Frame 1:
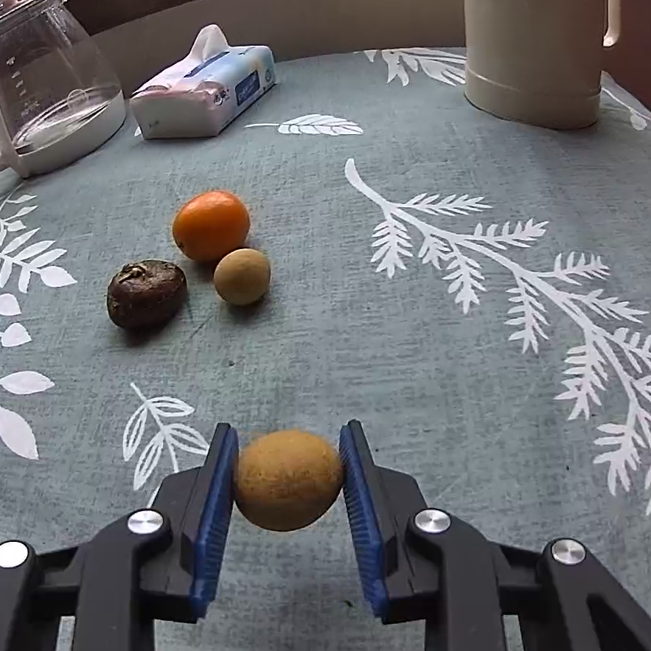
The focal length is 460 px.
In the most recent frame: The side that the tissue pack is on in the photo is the left.
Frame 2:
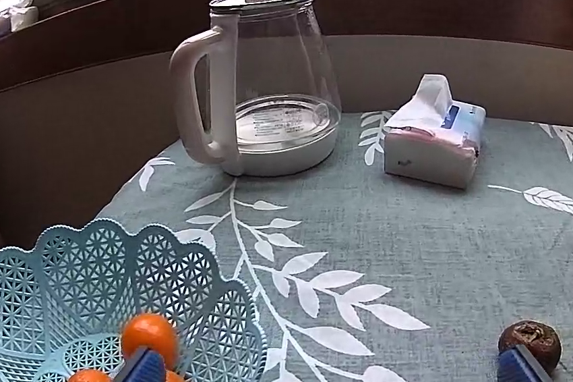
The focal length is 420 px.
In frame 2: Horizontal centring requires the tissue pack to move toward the left.
